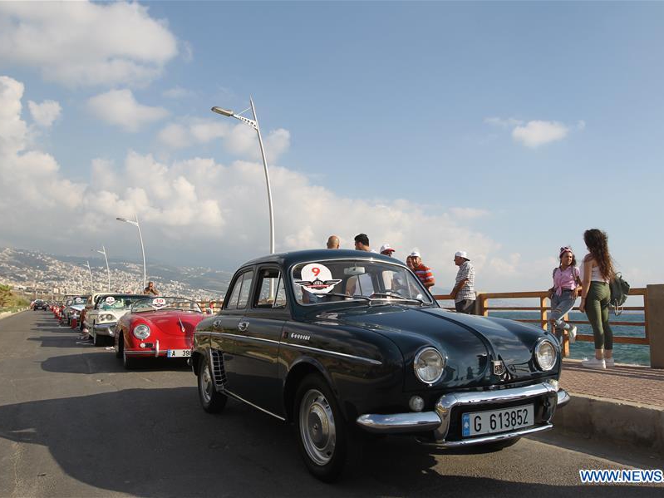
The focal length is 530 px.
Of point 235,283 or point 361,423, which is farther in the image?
point 235,283

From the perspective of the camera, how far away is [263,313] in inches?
192

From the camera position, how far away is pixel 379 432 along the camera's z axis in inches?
125

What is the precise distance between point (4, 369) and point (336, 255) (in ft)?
27.5

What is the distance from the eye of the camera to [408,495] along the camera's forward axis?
3444 mm

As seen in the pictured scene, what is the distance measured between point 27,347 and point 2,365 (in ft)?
15.4

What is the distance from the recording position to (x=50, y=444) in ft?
16.1

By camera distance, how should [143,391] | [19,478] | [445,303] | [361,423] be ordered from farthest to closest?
1. [445,303]
2. [143,391]
3. [19,478]
4. [361,423]

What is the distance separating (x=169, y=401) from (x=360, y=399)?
4.21 m

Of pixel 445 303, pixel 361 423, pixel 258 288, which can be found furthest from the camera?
pixel 445 303

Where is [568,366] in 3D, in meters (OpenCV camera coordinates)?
(3.54, 1.75, 7.91)

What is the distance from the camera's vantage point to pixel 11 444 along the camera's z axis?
4.94m

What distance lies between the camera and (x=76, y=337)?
1938 cm

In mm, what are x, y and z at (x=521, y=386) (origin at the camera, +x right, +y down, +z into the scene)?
(1301, 942, 3640)

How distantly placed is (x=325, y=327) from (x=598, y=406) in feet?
9.27

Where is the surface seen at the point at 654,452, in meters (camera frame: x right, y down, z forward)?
(2.66, 1.68, 4.36)

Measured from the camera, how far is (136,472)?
4.05 meters

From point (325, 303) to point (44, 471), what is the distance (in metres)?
2.54

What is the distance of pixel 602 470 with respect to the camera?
3.93 meters

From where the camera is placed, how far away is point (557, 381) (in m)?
3.93

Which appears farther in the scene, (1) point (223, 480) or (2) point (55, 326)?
(2) point (55, 326)

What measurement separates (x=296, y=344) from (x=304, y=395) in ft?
1.25

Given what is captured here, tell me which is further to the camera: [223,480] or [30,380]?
[30,380]
